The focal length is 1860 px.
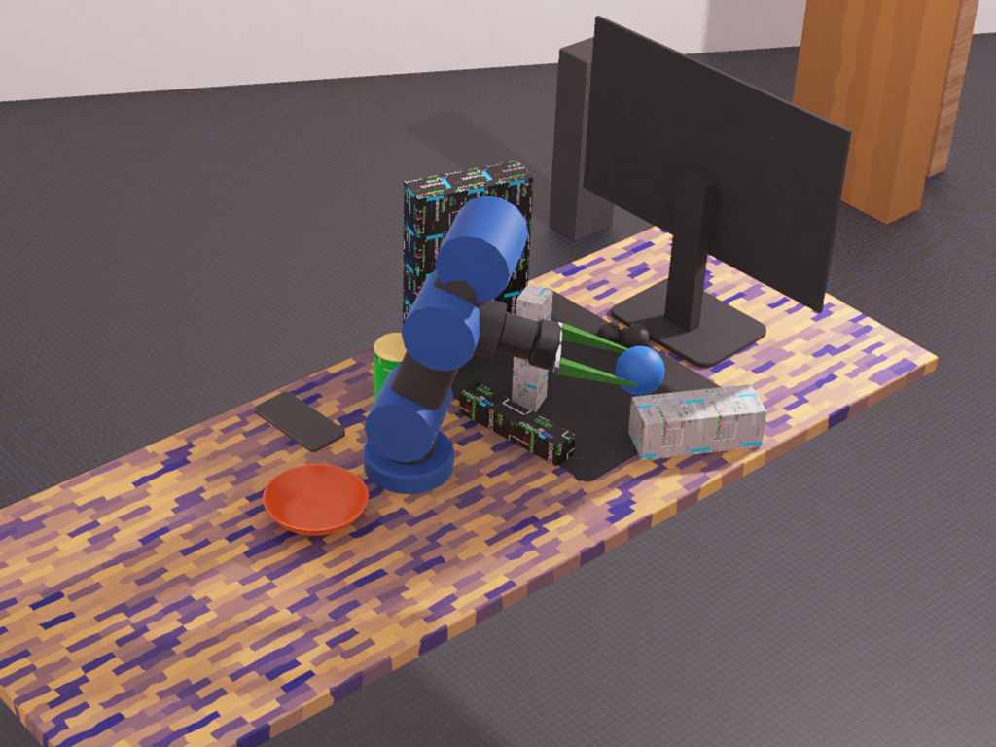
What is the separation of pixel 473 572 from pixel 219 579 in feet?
1.129

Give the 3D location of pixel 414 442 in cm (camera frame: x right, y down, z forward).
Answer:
(-11.7, 9.7, 262.4)

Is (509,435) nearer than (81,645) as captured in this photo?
No

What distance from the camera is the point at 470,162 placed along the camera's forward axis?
205.33 inches

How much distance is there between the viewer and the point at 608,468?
2.737 m

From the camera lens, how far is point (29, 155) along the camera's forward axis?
5163mm

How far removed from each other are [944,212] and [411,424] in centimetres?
286.1

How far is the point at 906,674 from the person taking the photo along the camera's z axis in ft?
11.843

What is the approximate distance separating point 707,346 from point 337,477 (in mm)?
685

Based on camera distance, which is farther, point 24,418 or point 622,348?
point 24,418

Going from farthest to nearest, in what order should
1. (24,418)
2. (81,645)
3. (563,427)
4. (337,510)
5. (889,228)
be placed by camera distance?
(889,228), (24,418), (563,427), (337,510), (81,645)

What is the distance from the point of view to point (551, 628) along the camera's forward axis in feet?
12.074

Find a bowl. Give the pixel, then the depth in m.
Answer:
(315, 498), 2.653 m

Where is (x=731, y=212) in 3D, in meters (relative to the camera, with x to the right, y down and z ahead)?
(0.363, -0.250, 2.883)

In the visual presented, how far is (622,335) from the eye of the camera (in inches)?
119.09

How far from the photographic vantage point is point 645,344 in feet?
9.785

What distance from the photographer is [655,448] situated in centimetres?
274.7

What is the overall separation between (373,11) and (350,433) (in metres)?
2.972
